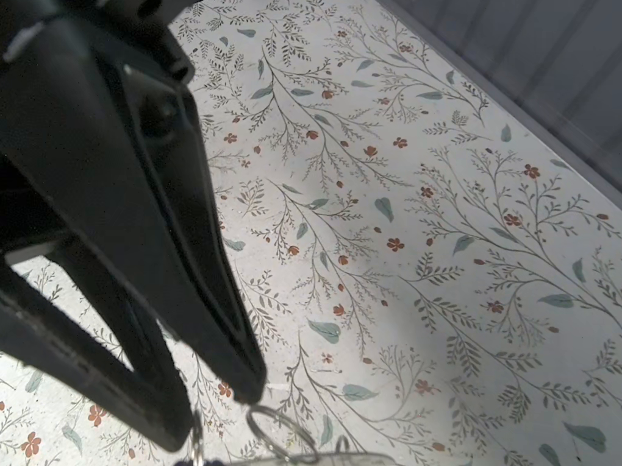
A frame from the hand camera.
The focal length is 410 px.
does the surface at [491, 450] sit further than 27 centimeters away from the lens
Write 1 for yes and 0 for no.
Answer: 1
Give me the depth of the surface at [119, 317].
Answer: ~10.8 centimeters
Which has more distance from the camera: the surface at [261, 284] or the surface at [372, 131]?
Answer: the surface at [372, 131]
26 centimeters — is the surface at [543, 460] closer than that to the camera? Write 1 for yes and 0 for no.
Answer: 0
Give the depth of the surface at [357, 204] relative to the camera.
Answer: ~51.0 centimeters
how far away is the surface at [135, 328] from the camera in this shot
Answer: ~10.8 centimeters
